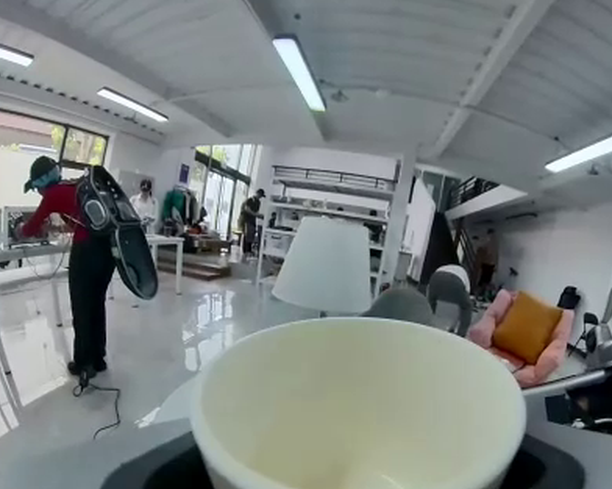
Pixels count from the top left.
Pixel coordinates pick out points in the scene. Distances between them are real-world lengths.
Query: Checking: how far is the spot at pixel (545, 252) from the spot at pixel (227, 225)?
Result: about 7.239m
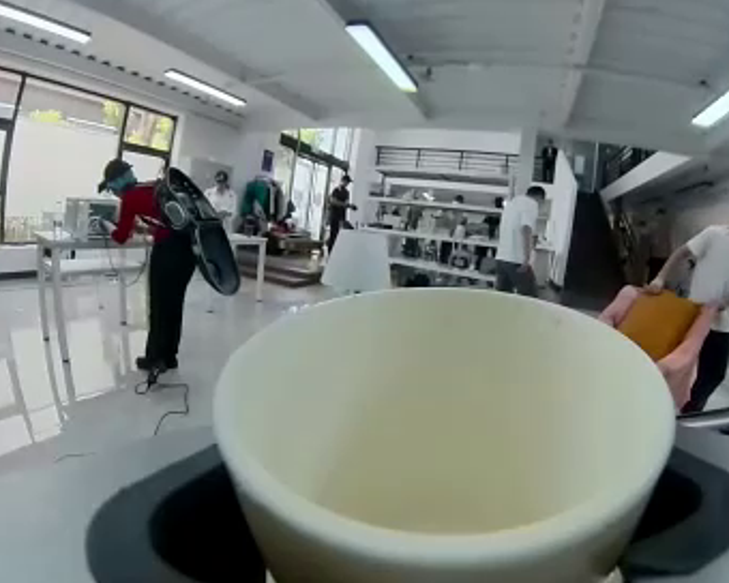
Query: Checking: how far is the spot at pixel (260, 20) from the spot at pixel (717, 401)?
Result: about 5.434m
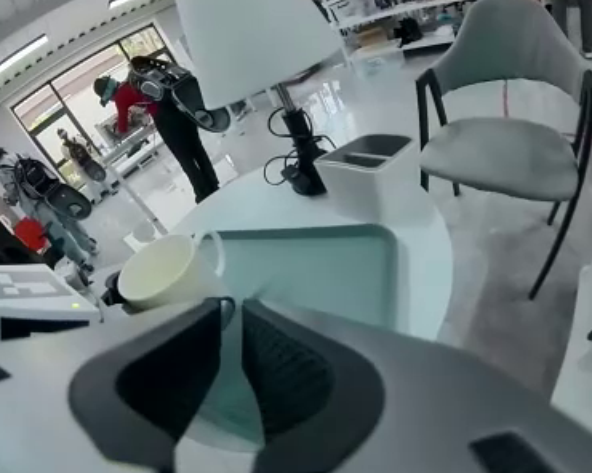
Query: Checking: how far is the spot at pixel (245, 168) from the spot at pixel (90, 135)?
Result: about 3.407m
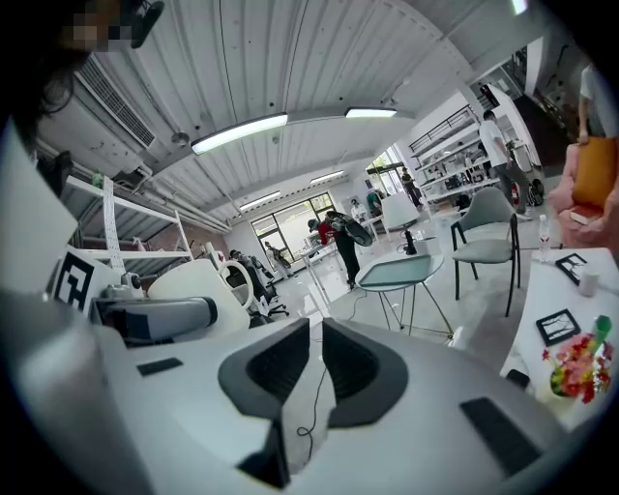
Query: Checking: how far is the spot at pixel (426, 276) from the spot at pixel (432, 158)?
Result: about 3.656m
